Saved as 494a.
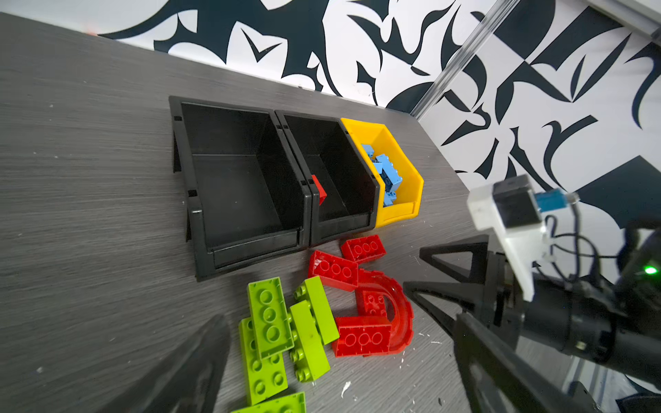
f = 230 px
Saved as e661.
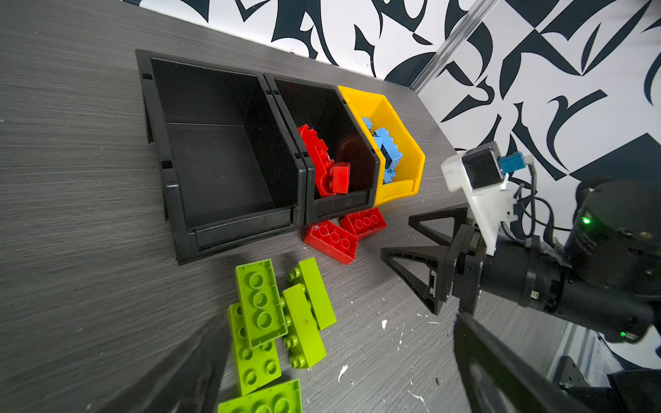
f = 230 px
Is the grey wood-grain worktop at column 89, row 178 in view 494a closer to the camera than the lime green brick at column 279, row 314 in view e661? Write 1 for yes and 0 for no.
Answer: 0
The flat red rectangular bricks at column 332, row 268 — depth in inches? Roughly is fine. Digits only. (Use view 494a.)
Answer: 12
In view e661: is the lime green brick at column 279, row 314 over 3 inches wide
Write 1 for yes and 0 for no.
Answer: 0
